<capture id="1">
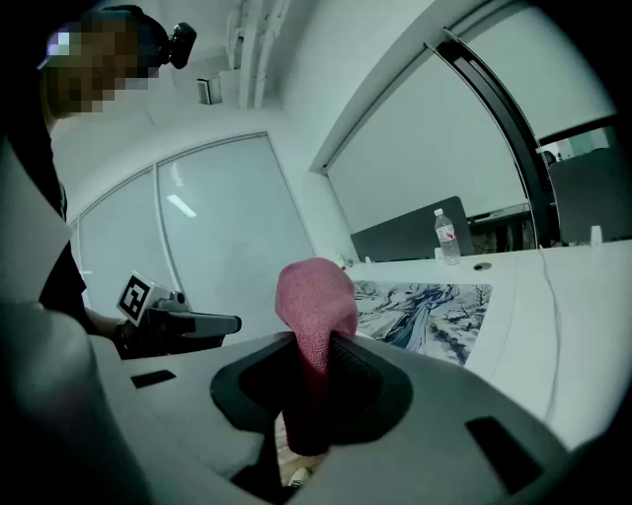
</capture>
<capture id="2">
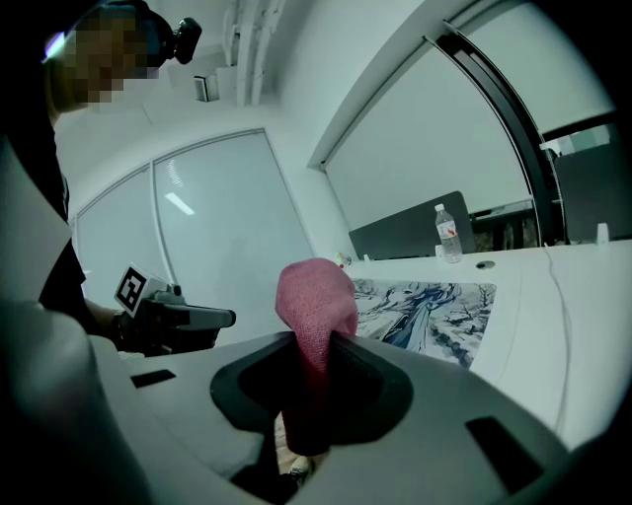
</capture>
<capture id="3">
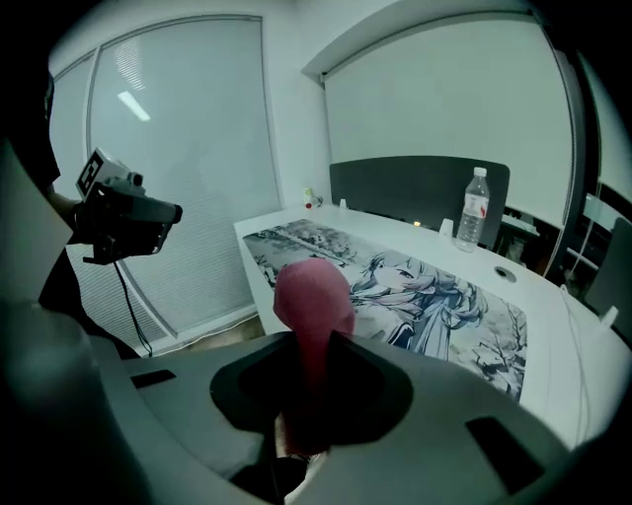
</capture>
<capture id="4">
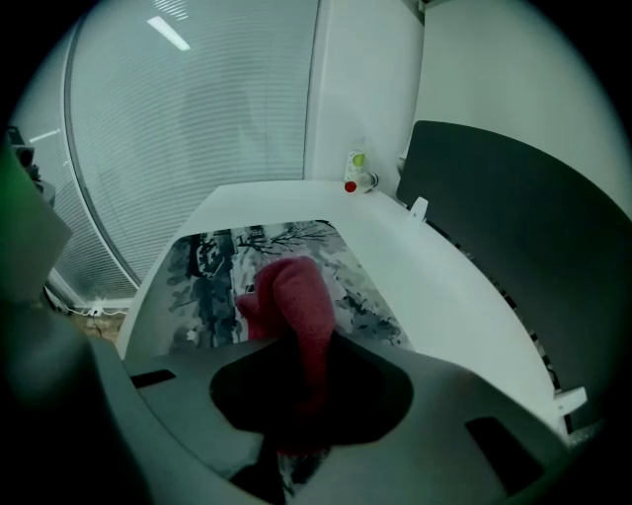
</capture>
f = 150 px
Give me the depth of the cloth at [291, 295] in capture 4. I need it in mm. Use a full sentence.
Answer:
Along the camera's viewing axis, the cloth at [291, 295] in capture 4 is 109 millimetres out.
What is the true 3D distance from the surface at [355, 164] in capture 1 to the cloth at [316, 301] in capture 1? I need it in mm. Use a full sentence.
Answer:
The real-world distance between the surface at [355, 164] in capture 1 and the cloth at [316, 301] in capture 1 is approximately 1255 millimetres.
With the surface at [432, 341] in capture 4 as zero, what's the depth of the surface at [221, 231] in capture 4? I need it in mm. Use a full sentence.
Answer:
Along the optical axis, the surface at [221, 231] in capture 4 is offset behind the surface at [432, 341] in capture 4 by 127 millimetres.
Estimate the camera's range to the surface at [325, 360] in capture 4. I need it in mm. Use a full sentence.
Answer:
The z-distance from the camera to the surface at [325, 360] in capture 4 is 90 millimetres.
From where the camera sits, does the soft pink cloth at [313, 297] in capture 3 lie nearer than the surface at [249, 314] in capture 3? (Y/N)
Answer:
Y
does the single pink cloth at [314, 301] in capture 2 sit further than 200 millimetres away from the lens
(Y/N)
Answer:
N
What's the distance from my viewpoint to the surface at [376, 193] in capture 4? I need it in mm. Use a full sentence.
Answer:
The surface at [376, 193] in capture 4 appears at a camera distance of 494 millimetres.
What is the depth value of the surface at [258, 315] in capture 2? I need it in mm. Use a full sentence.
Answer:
The surface at [258, 315] in capture 2 has a depth from the camera of 1144 millimetres.
